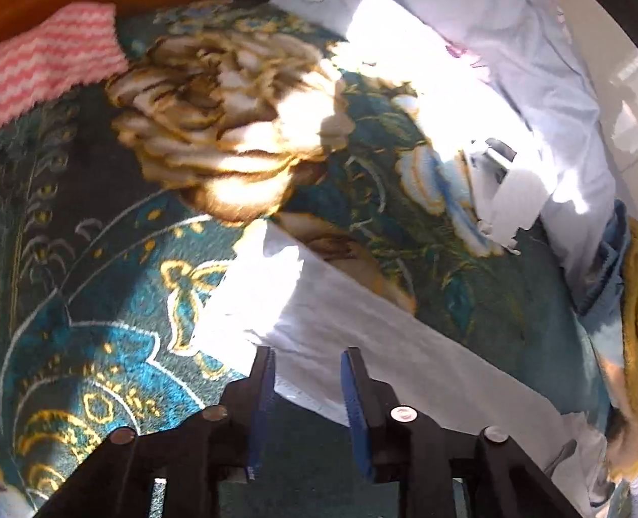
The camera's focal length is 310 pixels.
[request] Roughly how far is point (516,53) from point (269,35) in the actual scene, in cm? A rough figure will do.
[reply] 27 cm
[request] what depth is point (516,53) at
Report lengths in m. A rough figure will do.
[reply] 0.23 m
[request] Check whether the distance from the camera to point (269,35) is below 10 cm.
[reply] No
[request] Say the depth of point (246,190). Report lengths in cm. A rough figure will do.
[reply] 19 cm
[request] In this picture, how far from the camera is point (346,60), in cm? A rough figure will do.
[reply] 29 cm
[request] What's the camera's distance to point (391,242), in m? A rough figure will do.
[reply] 0.22 m
